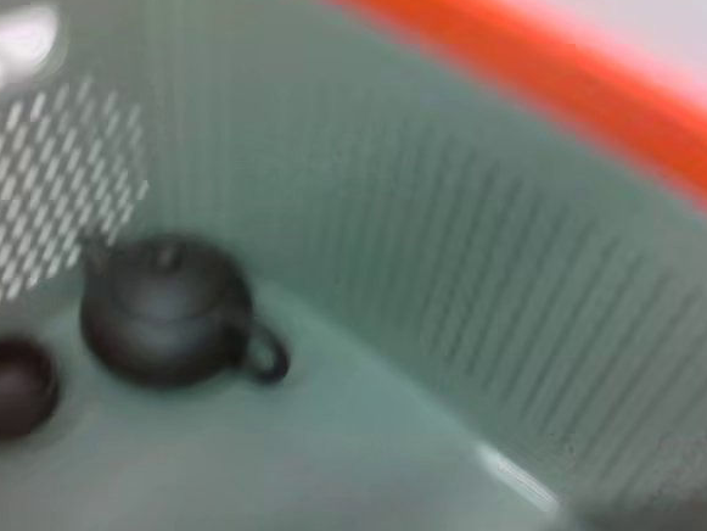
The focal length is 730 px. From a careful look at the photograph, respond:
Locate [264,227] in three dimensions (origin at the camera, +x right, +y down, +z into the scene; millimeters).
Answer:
(-45, -20, 374)

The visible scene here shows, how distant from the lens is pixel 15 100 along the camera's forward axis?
11.69 inches

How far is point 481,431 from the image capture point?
1.173ft

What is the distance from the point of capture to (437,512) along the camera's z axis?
1.092 ft

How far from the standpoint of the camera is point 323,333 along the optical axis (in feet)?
1.28

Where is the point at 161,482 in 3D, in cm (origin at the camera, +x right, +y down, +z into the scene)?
(-8.5, 9.6, 32.7)

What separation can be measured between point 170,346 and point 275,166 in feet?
0.31

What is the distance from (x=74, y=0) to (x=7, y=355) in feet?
0.54

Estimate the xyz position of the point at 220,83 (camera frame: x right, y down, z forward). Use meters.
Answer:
(-0.058, -0.080, 0.325)

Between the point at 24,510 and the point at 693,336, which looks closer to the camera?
the point at 693,336

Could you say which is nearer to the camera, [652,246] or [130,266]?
[652,246]

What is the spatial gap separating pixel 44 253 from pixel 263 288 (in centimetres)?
11.3

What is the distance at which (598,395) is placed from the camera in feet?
0.99

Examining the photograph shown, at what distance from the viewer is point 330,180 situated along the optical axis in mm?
329

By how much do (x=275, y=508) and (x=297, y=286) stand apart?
0.12 meters

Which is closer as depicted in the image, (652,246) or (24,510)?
(652,246)

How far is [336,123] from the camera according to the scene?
0.31 meters

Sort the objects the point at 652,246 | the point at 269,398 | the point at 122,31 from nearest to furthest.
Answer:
the point at 652,246
the point at 122,31
the point at 269,398

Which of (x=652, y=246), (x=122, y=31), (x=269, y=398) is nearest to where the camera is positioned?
(x=652, y=246)

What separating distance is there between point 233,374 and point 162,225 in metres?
0.09

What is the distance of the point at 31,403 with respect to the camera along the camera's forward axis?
33.4 centimetres

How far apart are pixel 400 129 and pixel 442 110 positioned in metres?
0.02

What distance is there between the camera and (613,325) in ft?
0.91
